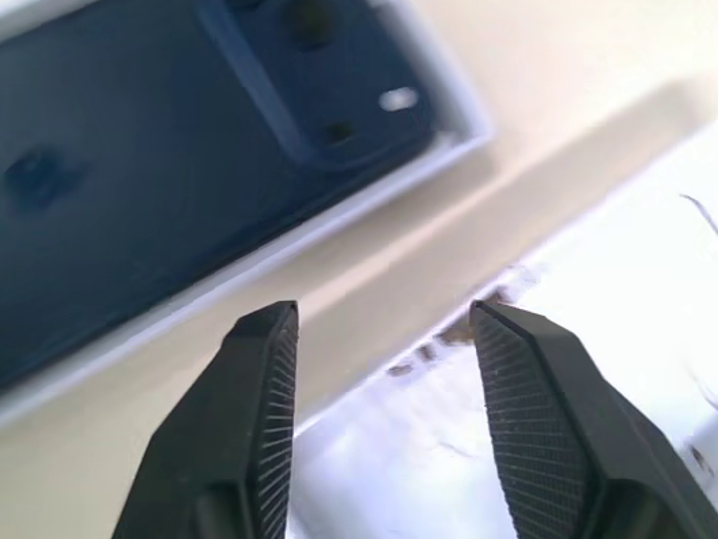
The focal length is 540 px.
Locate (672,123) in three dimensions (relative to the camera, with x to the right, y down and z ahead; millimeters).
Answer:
(115, -53, 200)

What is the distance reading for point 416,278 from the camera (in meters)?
0.17

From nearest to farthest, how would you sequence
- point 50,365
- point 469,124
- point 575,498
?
point 575,498
point 50,365
point 469,124

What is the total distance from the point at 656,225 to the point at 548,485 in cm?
14.9

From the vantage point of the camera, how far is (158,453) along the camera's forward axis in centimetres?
6.1

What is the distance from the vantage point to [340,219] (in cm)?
16.1

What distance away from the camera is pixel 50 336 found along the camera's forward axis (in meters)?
0.13

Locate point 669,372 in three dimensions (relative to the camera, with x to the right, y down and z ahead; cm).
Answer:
(10.2, 3.4, 17.8)

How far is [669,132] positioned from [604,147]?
2.9 cm

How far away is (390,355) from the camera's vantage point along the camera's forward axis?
16.0 cm

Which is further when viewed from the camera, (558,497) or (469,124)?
(469,124)

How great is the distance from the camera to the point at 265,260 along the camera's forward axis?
0.15 m

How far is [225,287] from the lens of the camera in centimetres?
15.0

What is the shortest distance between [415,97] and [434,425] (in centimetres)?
9.6

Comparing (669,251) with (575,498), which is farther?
(669,251)

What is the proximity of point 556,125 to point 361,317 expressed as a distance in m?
0.10

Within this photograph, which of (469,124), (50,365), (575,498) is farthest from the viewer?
(469,124)

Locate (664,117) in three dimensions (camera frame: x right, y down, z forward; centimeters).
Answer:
(11.2, -5.5, 20.0)

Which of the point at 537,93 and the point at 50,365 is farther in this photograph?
the point at 537,93

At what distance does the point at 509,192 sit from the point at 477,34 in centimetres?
5.6

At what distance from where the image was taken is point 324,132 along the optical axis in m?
0.15

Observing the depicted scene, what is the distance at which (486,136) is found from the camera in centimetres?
18.2

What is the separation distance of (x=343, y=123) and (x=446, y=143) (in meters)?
0.04
